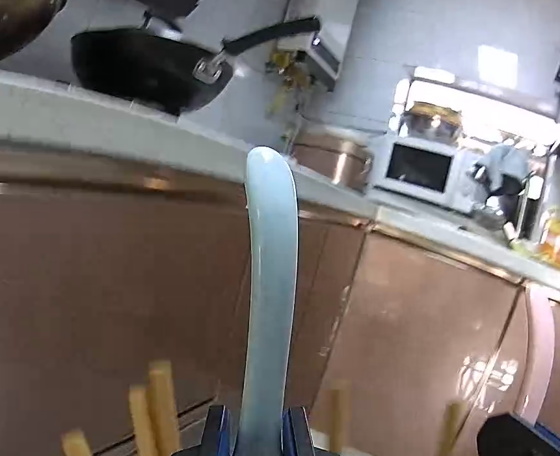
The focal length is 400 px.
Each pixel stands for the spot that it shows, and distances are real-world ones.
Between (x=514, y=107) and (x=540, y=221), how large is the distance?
20.66 inches

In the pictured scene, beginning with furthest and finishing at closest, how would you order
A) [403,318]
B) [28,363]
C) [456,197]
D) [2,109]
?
[456,197]
[403,318]
[28,363]
[2,109]

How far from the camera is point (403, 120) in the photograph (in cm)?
161.9

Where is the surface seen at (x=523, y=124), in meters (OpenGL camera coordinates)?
(1.053, 0.503, -1.485)

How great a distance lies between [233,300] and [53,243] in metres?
0.322

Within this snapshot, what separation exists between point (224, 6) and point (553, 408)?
4.971 ft

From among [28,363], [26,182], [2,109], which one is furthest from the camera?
[28,363]

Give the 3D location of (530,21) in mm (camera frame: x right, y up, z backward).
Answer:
(1089, 978, -1347)

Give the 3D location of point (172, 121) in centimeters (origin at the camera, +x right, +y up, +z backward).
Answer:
(-10.1, 10.6, -37.1)

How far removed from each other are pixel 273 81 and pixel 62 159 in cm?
133.1

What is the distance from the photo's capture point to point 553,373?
832 millimetres

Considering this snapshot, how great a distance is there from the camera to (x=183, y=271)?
46.1cm

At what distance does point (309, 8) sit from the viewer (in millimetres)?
1351

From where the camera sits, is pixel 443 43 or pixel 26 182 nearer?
pixel 26 182

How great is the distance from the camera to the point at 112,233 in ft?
1.158

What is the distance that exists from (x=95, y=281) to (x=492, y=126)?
170.9 cm

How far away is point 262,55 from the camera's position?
1.391 meters

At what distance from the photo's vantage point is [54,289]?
307 mm

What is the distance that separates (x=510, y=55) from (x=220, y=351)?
1675 mm

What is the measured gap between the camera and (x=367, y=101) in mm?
1660

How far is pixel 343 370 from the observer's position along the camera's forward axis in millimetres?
1112

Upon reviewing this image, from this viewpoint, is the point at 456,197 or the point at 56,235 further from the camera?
the point at 456,197

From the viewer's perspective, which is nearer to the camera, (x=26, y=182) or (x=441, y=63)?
(x=26, y=182)
